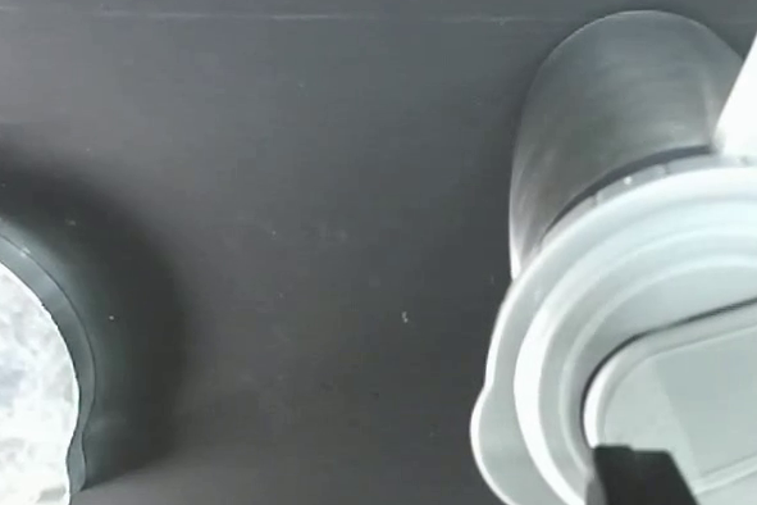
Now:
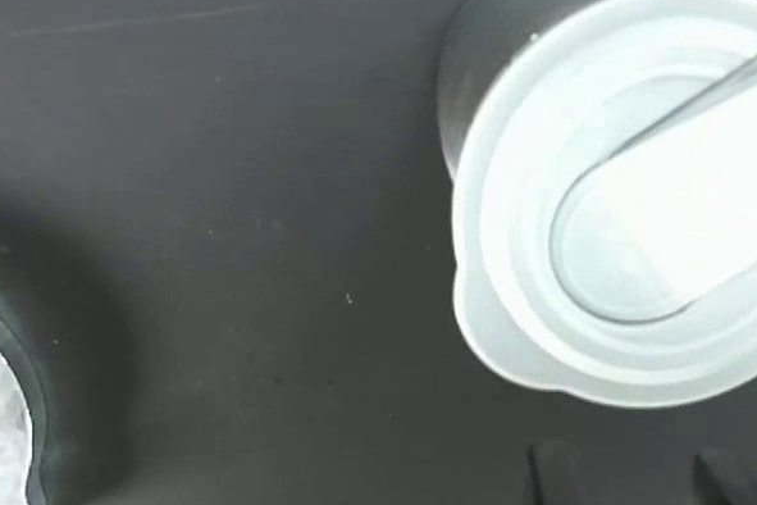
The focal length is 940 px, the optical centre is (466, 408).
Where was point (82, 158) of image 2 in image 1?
[157, 144]
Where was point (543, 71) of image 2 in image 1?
[607, 232]
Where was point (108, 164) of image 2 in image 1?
[182, 154]
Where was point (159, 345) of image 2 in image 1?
[211, 335]
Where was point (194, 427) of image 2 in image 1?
[236, 418]
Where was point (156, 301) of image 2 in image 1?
[214, 293]
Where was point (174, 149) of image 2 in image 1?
[249, 148]
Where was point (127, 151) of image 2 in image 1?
[202, 144]
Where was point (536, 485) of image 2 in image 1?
on the gripper
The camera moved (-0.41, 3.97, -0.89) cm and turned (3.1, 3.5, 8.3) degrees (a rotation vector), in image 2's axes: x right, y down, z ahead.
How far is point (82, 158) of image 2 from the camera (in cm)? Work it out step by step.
In image 1: (157, 144)
Lens distortion: small
With the camera's turn undone = (157, 144) rotated by (-3.1, -3.5, -8.3) degrees = (65, 244)
Parallax in y = 244 - 158 = 86 px
Pixels from centre = 244 - 408 = -164 px
Depth = (focal length * move down - pixels from centre * move ahead) / parallax = (940 * 3.97 - (-164) * (-0.89)) / 86 = (3731.8 - 145.96) / 86 = 3585.84 / 86 = 41.7 cm
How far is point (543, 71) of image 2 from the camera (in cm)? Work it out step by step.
In image 1: (607, 232)
Lens distortion: small
With the camera's turn undone = (607, 232) rotated by (-3.1, -3.5, -8.3) degrees = (525, 271)
Parallax in y = 271 - 71 = 200 px
Pixels from centre = 271 - 408 = -137 px
Depth = (focal length * move down - pixels from centre * move ahead) / parallax = (940 * 3.97 - (-137) * (-0.89)) / 200 = (3731.8 - 121.93) / 200 = 3609.87 / 200 = 18.0 cm
